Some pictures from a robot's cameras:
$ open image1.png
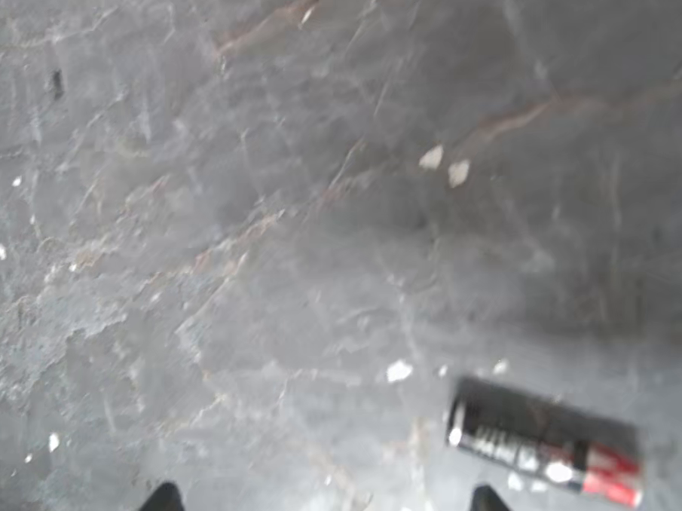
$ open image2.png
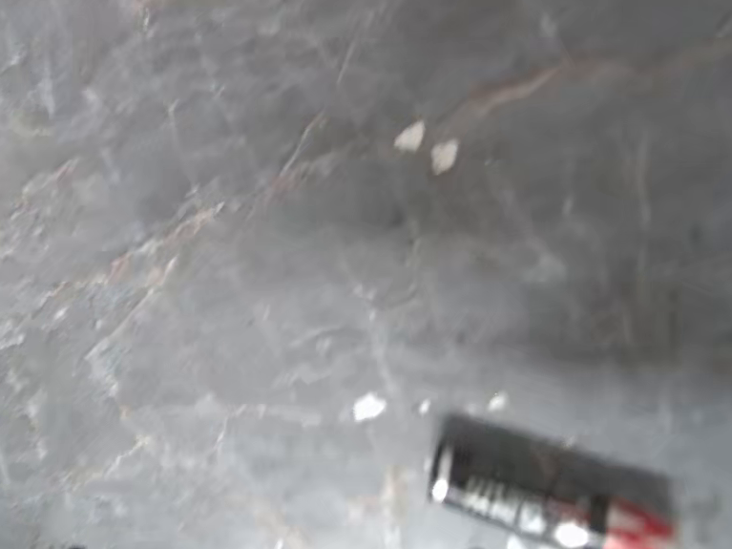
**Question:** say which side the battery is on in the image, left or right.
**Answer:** Right

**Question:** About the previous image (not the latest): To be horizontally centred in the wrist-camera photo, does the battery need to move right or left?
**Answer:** Left

